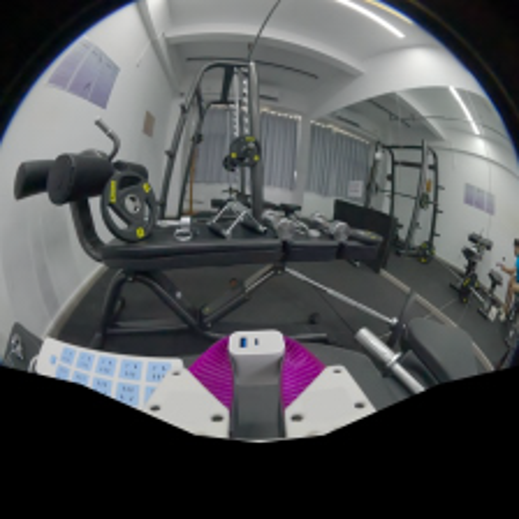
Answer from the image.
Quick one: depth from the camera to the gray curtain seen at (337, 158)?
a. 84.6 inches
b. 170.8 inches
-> b
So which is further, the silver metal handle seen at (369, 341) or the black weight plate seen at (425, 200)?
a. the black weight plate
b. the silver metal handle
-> a
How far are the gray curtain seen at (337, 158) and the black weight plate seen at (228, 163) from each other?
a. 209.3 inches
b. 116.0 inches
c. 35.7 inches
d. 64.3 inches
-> b
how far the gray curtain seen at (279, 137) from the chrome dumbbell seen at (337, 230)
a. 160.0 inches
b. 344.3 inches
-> a
